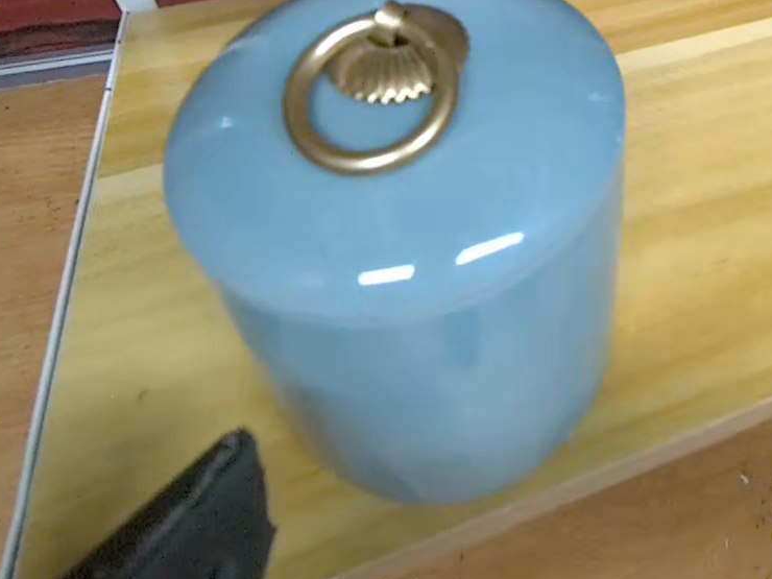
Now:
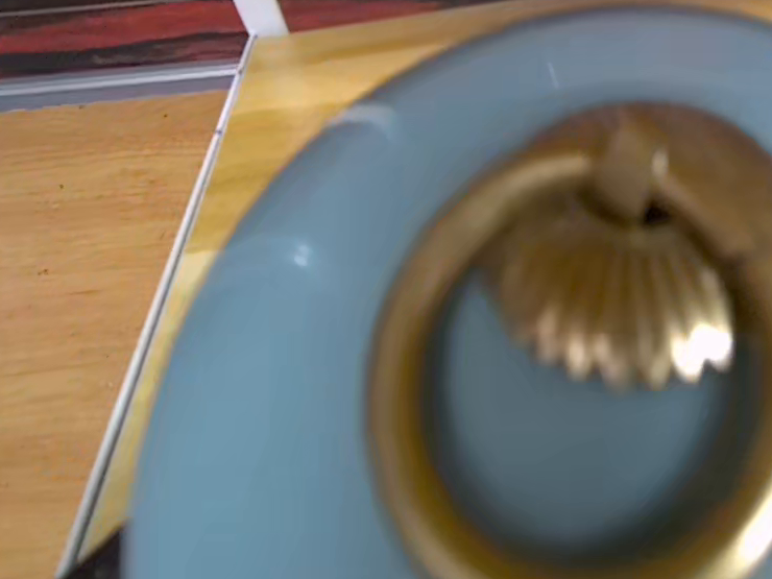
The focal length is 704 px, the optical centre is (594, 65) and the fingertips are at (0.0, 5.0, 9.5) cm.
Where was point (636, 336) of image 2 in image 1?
[390, 87]
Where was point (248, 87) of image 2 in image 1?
[128, 53]
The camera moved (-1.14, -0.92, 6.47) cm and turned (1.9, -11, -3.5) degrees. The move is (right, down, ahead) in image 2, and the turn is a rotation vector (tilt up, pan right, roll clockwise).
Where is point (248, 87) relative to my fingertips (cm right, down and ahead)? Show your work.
Match in image 1: (128, 53)
Lens distortion: small
Corrected for the turn = (128, 53) rotated by (-1.9, 11, 3.5) degrees = (303, 55)
Shift in x = 303 - 248 = 55 px
Pixels from centre = 303 - 594 = -291 px
Depth = (focal length · move right - pixels from centre · move ahead) / shift = (704 · (-1.14) - (-291) · 6.47) / 55 = (-802.56 - (-1882.77)) / 55 = 1080.21 / 55 = 19.6 cm
Right of the camera = (x - centre x) · depth / focal length = (248 - 594) · 19.6 / 704 = -9.6 cm
Down from the camera = (y - centre y) · depth / focal length = (87 - 65) · 19.6 / 704 = 0.6 cm
From the fingertips = (right, down, depth) - fingertips = (-9.6, 0.6, 19.6) - (0.0, 5.0, 9.5) = (-9.6, -4.4, 10.1) cm
If I closed now, would that point be between the fingertips? no
